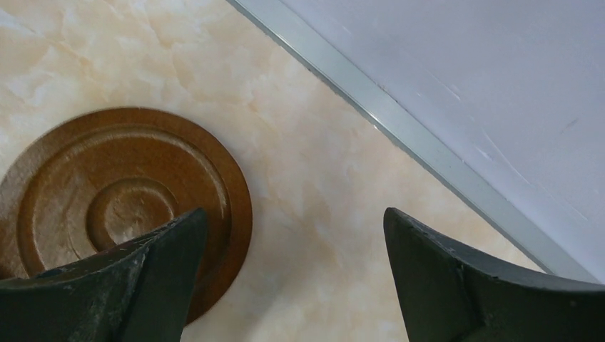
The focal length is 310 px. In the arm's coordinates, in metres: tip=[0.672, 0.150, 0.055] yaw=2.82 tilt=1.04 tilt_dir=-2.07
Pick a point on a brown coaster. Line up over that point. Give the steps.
Brown coaster: pixel (129, 165)
Going straight down, the gripper lands at: (282, 215)
Error right in the image ~ -0.077 m
Error up in the image ~ 0.023 m
Image right, in the arm's axes = (cos(yaw), sin(yaw)) = (cos(2.82), sin(2.82)) = (-0.949, 0.316)
Image up, in the arm's axes = (-sin(yaw), cos(yaw)) = (-0.316, -0.949)
Move = error right * image right + error up * image up = -0.077 * (-0.949, 0.316) + 0.023 * (-0.316, -0.949) = (0.066, -0.046) m
Target = tip + move = (0.672, 0.150) + (0.066, -0.046) = (0.738, 0.104) m
Distance to move = sqrt(0.066**2 + (-0.046)**2) = 0.080 m
Lined up already (within 0.02 m)? 0.080 >= 0.02, so no
